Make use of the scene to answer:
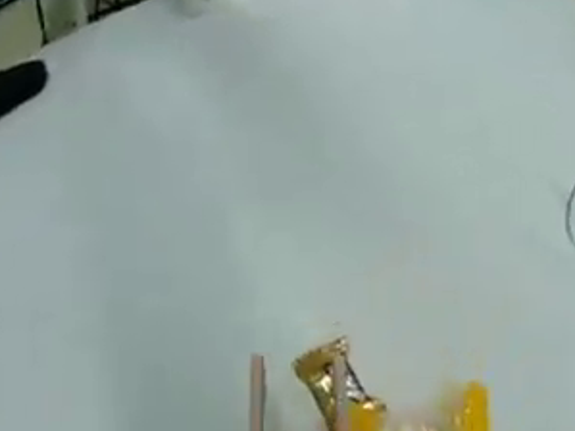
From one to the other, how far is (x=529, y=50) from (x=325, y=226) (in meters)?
0.310

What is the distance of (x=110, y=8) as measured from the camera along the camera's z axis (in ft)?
6.573

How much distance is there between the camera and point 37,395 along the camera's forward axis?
179mm

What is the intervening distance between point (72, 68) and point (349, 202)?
1.105 ft

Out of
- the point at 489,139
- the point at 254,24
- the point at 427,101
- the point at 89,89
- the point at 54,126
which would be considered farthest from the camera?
the point at 254,24

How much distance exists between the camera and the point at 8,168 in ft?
0.958

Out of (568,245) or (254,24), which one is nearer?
(568,245)

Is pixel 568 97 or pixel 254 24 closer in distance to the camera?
pixel 568 97

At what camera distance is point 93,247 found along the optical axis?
0.233 metres

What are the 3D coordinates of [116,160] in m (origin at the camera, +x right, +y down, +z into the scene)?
(-0.123, -0.043, 0.276)

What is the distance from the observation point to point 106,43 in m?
0.396

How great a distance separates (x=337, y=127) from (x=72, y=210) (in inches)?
7.47

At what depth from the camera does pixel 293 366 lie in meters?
0.182

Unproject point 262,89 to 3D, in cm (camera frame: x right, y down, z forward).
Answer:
(-2.0, -9.9, 30.7)

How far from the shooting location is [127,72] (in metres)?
0.348

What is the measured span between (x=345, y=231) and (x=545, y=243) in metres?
0.124

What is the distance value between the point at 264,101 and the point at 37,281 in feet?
0.665

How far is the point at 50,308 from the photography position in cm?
21.0

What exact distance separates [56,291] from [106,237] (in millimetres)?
46

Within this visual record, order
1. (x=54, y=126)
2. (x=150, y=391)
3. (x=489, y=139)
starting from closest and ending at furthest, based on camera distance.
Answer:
(x=150, y=391), (x=489, y=139), (x=54, y=126)

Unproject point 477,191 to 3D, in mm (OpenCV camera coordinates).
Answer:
(119, -18, 237)

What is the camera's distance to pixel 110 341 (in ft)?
0.642

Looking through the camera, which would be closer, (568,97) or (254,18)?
(568,97)
